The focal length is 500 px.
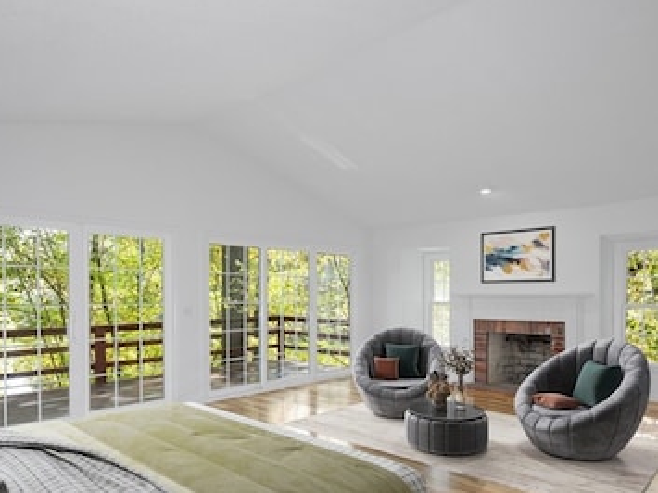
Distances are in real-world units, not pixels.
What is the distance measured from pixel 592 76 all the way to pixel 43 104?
13.6 feet

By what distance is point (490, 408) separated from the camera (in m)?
5.12

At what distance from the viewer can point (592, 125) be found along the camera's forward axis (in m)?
4.41

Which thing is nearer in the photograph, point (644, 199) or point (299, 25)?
point (299, 25)

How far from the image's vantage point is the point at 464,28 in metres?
3.64

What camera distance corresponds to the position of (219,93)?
14.7 ft

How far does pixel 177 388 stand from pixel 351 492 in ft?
13.0

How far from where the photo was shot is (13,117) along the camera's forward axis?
4.20m

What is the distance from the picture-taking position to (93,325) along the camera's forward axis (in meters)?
4.78

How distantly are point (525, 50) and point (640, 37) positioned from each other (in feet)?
2.37

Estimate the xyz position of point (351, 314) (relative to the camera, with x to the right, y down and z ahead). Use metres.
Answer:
(0.35, 1.07, 7.61)

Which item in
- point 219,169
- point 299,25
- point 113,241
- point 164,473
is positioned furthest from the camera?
point 219,169

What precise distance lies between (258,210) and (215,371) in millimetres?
2039

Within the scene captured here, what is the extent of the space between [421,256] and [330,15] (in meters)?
4.84

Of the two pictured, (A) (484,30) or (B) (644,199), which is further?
(B) (644,199)

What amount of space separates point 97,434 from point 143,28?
2.19 meters

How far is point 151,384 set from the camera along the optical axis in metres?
5.21

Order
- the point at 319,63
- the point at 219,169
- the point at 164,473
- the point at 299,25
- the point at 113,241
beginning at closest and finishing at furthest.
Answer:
the point at 164,473, the point at 299,25, the point at 319,63, the point at 113,241, the point at 219,169

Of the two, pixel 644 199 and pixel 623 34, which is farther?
pixel 644 199

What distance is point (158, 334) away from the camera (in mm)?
5301

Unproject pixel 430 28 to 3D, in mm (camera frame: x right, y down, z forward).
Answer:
(721, -1505, 3687)

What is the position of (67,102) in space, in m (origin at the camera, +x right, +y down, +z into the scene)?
(-1.99, -1.07, 4.02)

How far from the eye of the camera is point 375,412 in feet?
15.8
